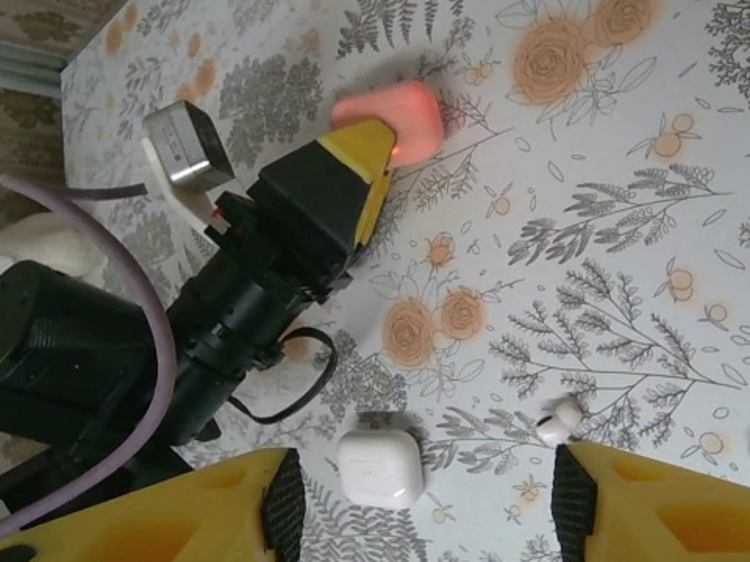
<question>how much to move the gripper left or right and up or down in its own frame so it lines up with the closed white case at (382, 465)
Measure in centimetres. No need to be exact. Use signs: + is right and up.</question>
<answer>-2, -19</answer>
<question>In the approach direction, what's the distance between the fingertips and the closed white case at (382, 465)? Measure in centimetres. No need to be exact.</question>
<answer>19</answer>
